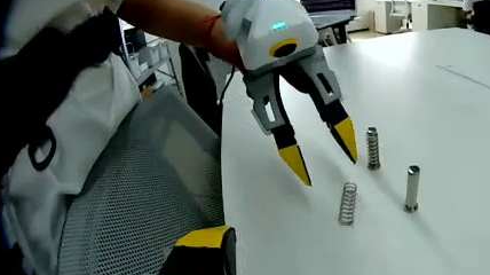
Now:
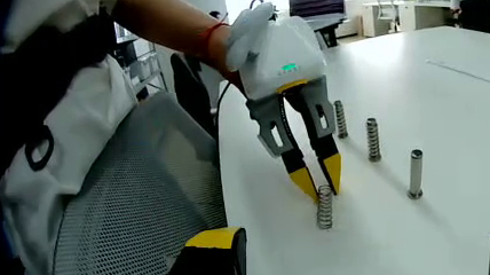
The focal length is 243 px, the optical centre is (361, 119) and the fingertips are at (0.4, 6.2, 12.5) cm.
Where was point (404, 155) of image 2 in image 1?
[402, 168]
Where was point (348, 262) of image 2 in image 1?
[343, 265]
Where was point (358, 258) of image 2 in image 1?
[354, 262]
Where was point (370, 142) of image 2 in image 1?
[370, 151]
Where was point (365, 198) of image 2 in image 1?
[363, 206]
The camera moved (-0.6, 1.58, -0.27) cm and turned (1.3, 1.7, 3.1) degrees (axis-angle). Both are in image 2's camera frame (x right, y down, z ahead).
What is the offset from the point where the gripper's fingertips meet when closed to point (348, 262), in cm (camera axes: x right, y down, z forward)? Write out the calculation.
Match in image 1: (343, 265)
Lens distortion: too large to triangulate
Depth ≈ 19.1 cm
Right of the camera ≈ -1.1 cm
Down from the camera ≈ 12.9 cm
From the fingertips = (right, down, depth) - fingertips = (-1.1, 12.9, 19.1) - (0.4, 6.2, 12.5) = (-1.5, 6.7, 6.6) cm
Between the fingers? no
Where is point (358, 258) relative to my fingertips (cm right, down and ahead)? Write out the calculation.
Match in image 1: (354, 262)
Lens distortion: too large to triangulate
Depth ≈ 19.5 cm
Right of the camera ≈ -0.2 cm
Down from the camera ≈ 12.6 cm
From the fingertips = (right, down, depth) - fingertips = (-0.2, 12.6, 19.5) - (0.4, 6.2, 12.5) = (-0.6, 6.4, 7.0) cm
Between the fingers? no
